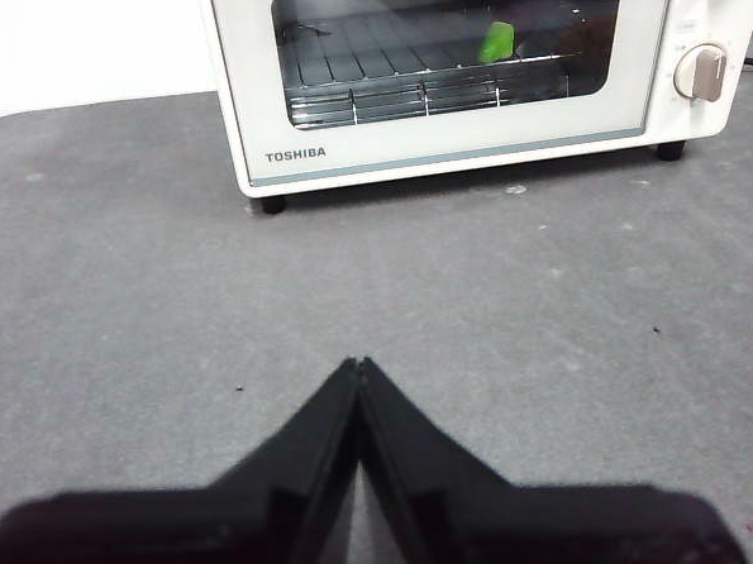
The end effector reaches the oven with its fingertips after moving 0.090 m to the right, 0.043 m up and 0.308 m forward.
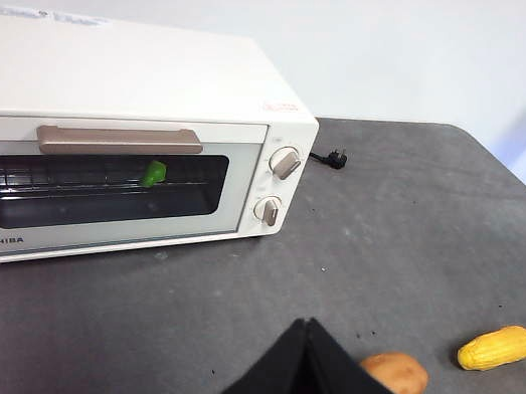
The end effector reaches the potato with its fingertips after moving 0.095 m to the right, 0.226 m down and 0.299 m forward.
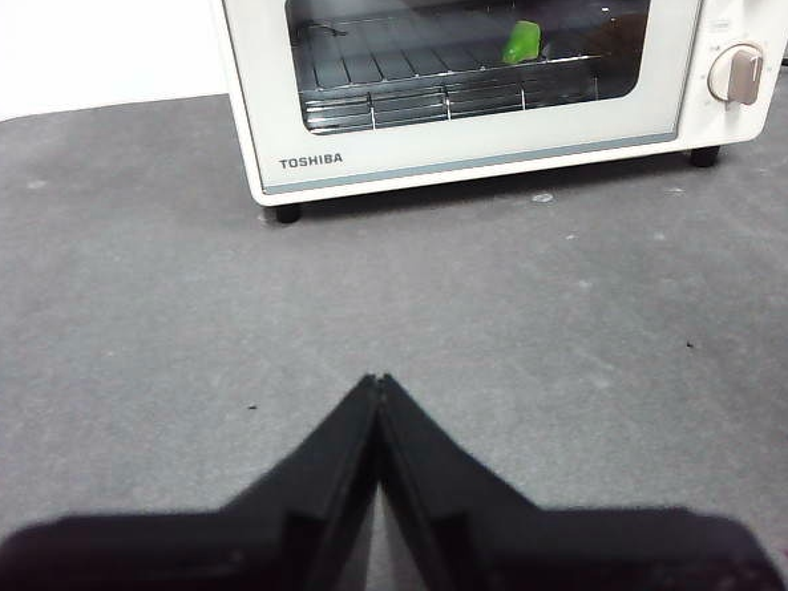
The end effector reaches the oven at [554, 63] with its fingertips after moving 0.113 m to the right, 0.061 m up and 0.306 m forward.
